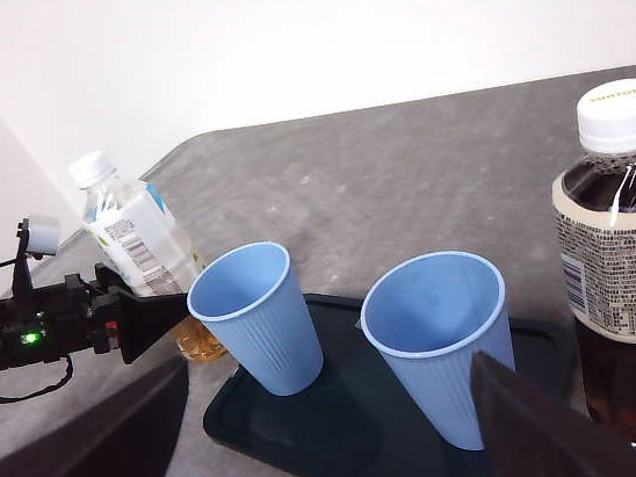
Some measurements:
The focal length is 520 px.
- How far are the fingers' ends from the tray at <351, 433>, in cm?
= 27.1
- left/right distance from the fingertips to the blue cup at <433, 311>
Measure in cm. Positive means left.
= -6.8
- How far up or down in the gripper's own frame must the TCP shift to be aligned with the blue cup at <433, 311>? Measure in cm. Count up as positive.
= -9.2
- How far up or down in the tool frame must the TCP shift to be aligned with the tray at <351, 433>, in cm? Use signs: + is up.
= -18.7
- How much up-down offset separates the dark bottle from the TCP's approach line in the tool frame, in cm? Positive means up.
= 1.3
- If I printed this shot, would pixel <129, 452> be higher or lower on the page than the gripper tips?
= Lower.
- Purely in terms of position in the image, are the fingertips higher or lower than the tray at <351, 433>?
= Higher.
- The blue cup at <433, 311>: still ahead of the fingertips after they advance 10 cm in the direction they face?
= Yes.
